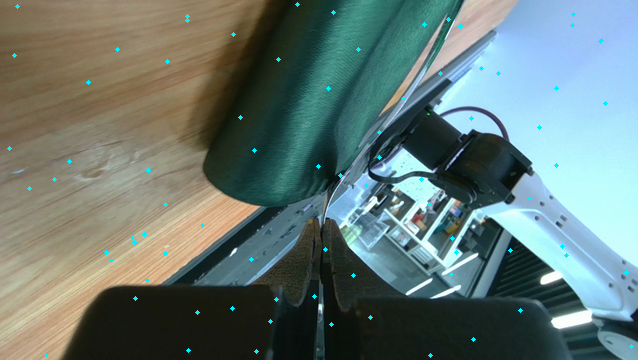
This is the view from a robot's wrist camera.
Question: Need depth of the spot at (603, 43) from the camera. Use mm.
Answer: Around 508 millimetres

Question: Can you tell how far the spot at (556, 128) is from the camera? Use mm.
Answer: Around 608 millimetres

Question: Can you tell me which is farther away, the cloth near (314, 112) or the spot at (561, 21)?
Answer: The spot at (561, 21)

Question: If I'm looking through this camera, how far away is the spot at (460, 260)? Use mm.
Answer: Around 4307 millimetres

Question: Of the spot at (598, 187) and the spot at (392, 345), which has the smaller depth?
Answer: The spot at (392, 345)

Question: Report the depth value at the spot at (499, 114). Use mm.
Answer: Around 663 millimetres

